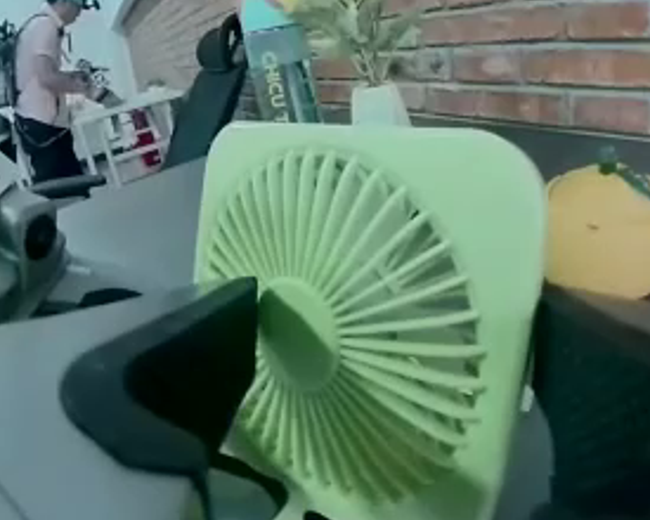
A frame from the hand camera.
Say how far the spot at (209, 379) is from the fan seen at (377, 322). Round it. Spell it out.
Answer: Four centimetres
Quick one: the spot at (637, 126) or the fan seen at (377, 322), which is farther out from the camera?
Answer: The spot at (637, 126)
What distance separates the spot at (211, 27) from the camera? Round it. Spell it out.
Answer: One hundred sixteen centimetres
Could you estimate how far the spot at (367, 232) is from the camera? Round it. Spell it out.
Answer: Nine centimetres
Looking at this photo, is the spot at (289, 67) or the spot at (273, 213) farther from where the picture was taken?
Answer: The spot at (289, 67)
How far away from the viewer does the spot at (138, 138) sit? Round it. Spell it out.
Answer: One hundred seventy-nine centimetres
